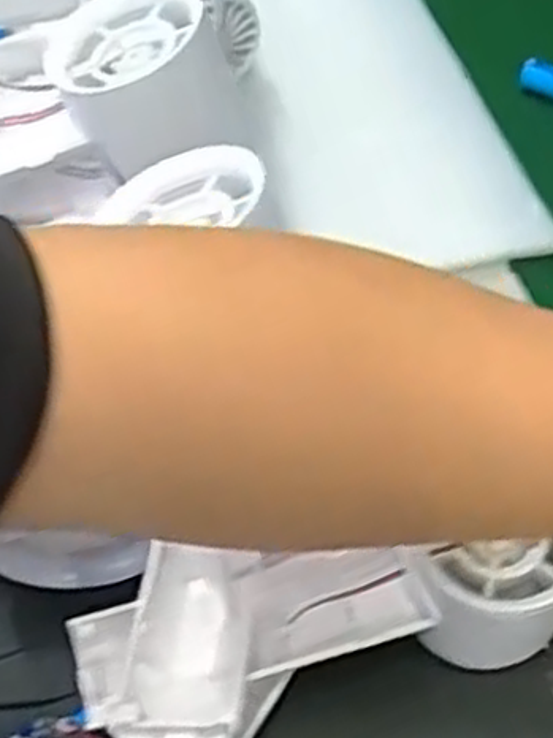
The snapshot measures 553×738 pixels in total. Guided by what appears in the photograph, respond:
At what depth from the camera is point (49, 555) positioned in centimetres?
36.3

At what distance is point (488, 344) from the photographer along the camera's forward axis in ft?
0.754

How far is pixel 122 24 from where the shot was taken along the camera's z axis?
15.02 inches

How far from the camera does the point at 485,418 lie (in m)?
0.235

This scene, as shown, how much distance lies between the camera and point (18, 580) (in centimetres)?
36.4

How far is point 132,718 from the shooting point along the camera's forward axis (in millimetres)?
286

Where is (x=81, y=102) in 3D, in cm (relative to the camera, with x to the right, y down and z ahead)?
(-6.4, -9.0, 36.4)

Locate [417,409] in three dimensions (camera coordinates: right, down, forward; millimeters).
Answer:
(32, 9, 233)

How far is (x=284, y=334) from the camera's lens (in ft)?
0.728

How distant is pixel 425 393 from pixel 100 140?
0.654 feet

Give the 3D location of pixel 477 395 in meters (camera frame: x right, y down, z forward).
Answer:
(0.045, 0.006, 0.232)

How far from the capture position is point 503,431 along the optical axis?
0.237m

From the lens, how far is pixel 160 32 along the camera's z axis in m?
0.379

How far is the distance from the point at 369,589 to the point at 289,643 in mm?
30
